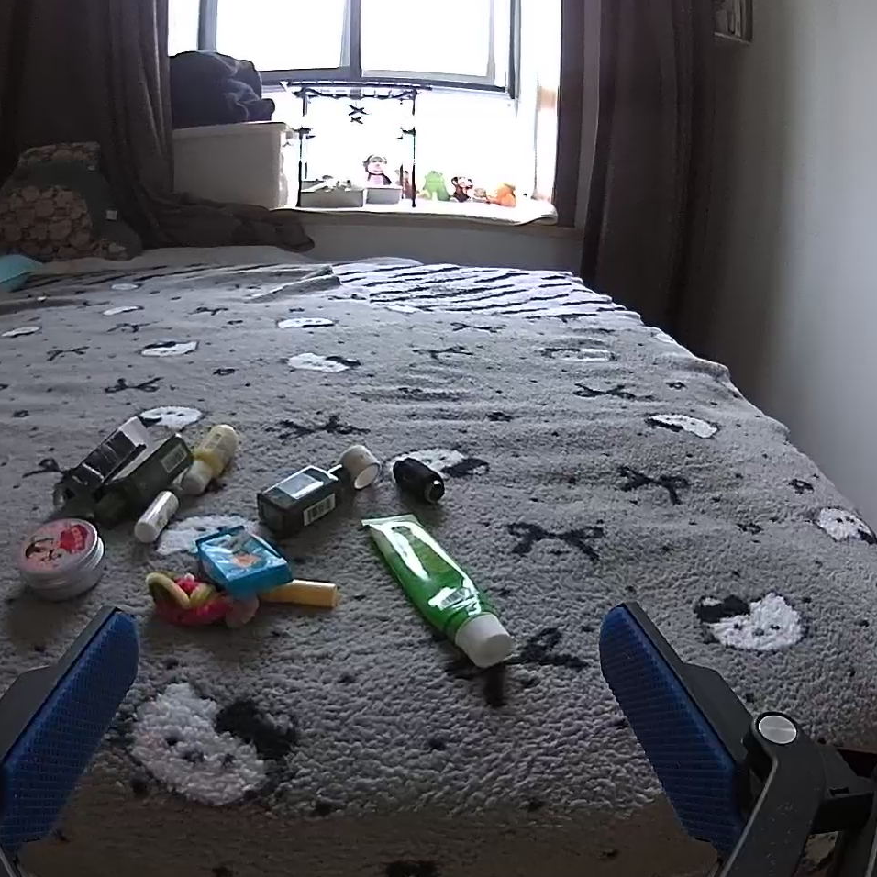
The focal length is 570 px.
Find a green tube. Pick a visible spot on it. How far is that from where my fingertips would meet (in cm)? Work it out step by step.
Where the fingertips would meet: at (368, 610), depth ≈ 12.9 cm
Green tube: at (437, 585), depth ≈ 36.7 cm
Forward = object depth - fingertip depth = 36.7 - 12.9 = 23.8 cm
Right of the fingertips ≈ 4.8 cm
Down from the fingertips ≈ 5.1 cm
Straight-line distance = √(forward² + right² + down²) = √(23.8² + 4.8² + 5.1²) = 24.8 cm
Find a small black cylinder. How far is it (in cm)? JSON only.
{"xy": [419, 478], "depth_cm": 47.8}
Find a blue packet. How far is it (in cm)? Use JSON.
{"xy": [240, 558], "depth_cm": 37.7}
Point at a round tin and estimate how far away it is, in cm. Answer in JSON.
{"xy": [61, 555], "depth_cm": 36.4}
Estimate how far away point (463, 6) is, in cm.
195.6
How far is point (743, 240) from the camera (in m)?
1.418
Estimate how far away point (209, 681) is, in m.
0.308
